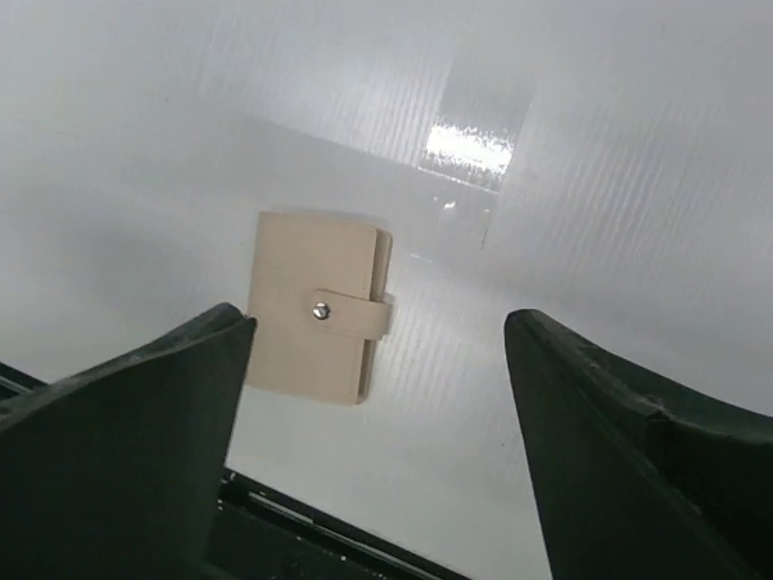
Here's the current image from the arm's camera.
**Question:** the card holder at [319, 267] less than 11 inches from the end effector fingertips
Return a boolean.
**Answer:** True

